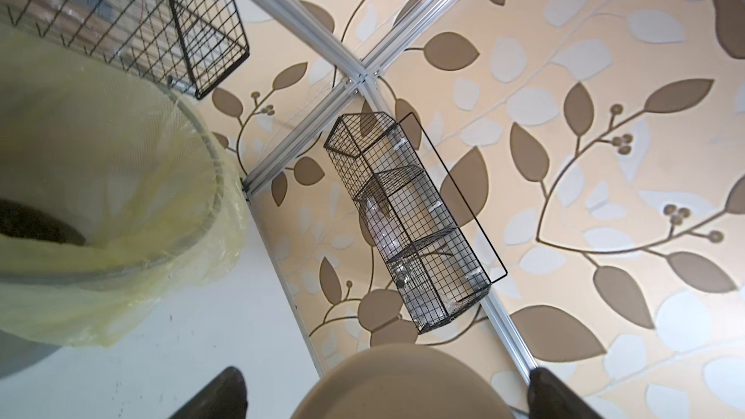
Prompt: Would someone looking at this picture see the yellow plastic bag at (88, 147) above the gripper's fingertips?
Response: Yes.

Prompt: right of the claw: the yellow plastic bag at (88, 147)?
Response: No.

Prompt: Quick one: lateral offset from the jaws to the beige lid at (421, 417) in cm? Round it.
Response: Right 1 cm.

